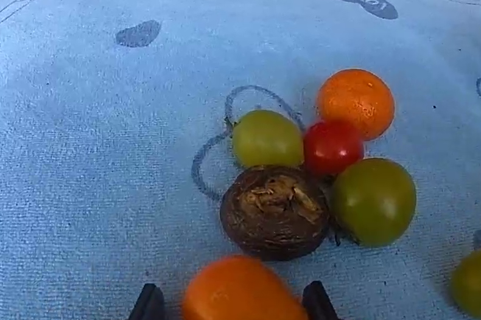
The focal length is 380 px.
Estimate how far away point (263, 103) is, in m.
0.20
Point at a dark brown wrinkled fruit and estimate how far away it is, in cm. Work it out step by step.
Location: (275, 215)
Opposite edges: (220, 213), (329, 213)
Apparent size = 329 - 220 = 109 px
Real size ≈ 4.0 cm
Distance = focal length * real size / apparent size = 380 * 4.0 / 109 = 13.9 cm
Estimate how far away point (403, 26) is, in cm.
27.6
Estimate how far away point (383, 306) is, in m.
0.13
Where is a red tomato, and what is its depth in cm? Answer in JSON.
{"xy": [333, 144], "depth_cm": 15.4}
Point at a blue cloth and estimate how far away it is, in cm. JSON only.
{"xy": [25, 155], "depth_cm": 16.1}
